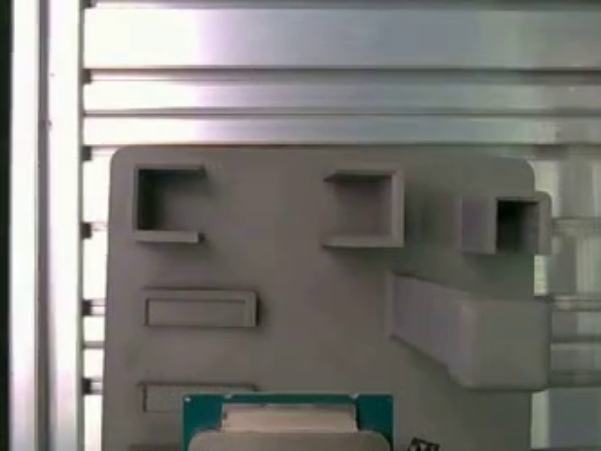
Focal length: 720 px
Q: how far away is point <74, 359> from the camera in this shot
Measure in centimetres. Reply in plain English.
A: The depth is 36.1 cm.
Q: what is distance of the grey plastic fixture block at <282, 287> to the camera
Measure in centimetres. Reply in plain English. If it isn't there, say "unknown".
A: The grey plastic fixture block at <282, 287> sits about 36.5 cm away.
